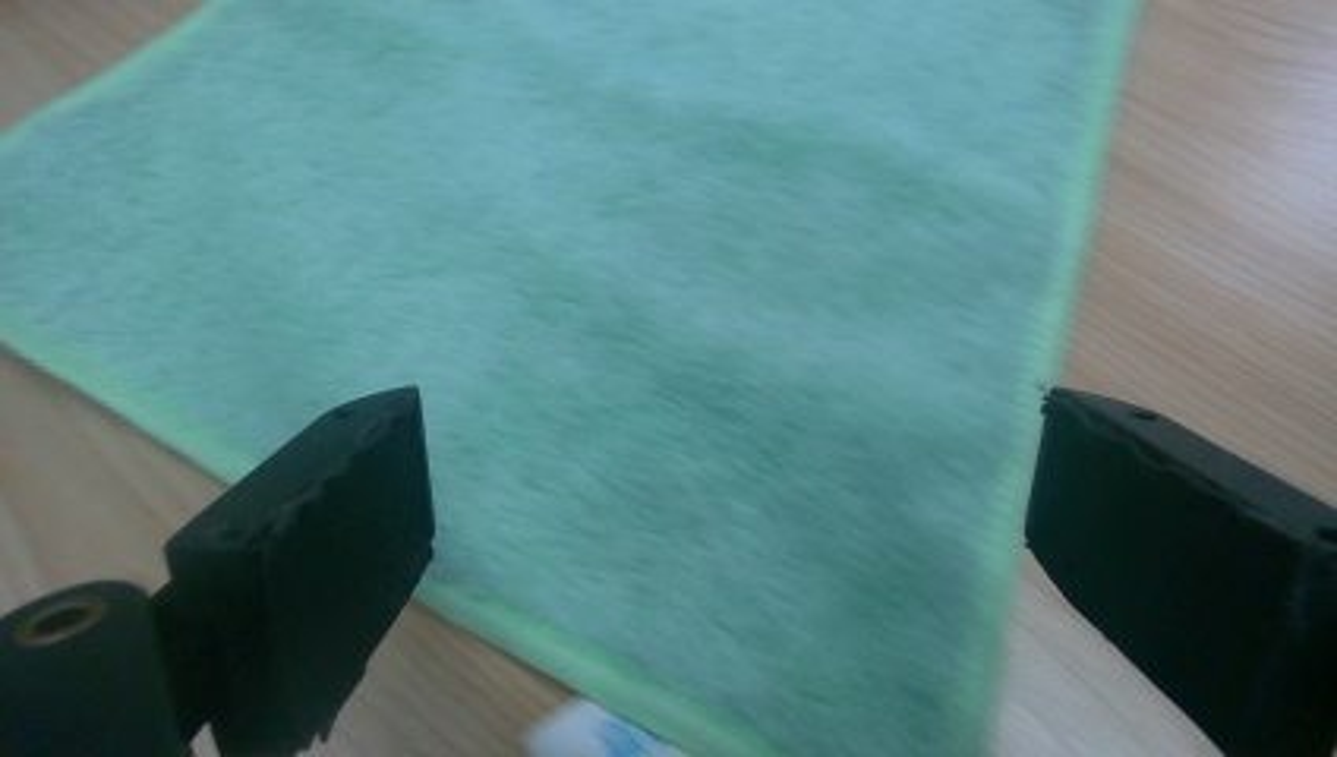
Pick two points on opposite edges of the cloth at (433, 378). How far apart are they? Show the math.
Physical span ≈ 21.3 cm
Edges: (64, 378), (1048, 378)
Span in pixels = 1048 - 64 = 984 px
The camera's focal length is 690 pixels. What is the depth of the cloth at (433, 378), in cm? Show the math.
Distance = focal length * physical span / span in pixels = 690 * 21.3 / 984 = 14.9 cm
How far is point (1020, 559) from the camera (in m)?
0.123
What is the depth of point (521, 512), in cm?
13.2
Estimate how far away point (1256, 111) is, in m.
0.169
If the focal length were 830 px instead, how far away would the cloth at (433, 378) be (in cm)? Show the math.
Distance = focal length * physical span / span in pixels = 830 * 21.3 / 984 = 18.0 cm
